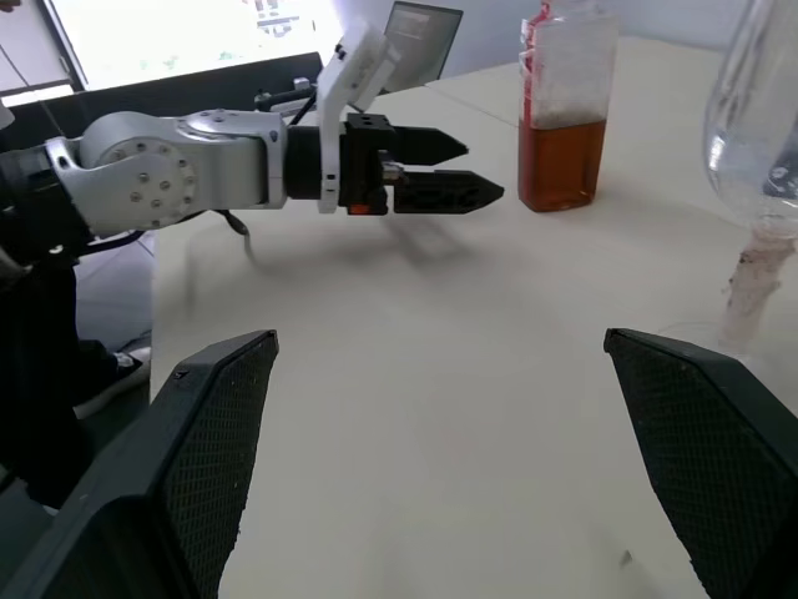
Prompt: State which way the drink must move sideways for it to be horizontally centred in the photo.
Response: left

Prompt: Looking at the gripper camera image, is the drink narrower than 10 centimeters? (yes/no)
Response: yes

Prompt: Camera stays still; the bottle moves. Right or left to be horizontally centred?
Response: left

